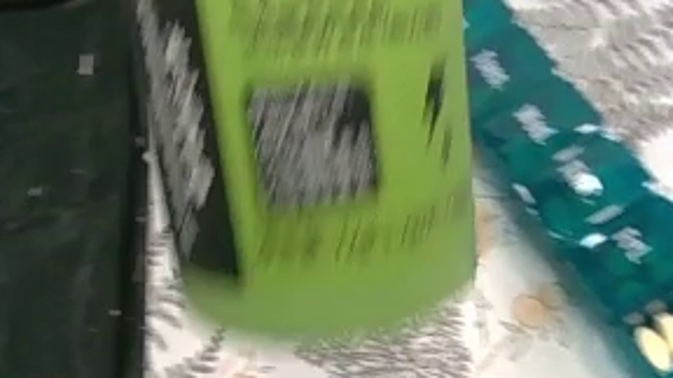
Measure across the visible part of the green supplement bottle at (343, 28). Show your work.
Physical span: about 4.3 cm
Endpoints: (139, 43), (461, 20)
Apparent span = sqrt((461 - 139)^2 + (43 - 20)^2) = 323 px
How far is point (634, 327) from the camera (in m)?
0.290
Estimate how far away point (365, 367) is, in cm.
31.8
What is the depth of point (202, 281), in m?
0.133
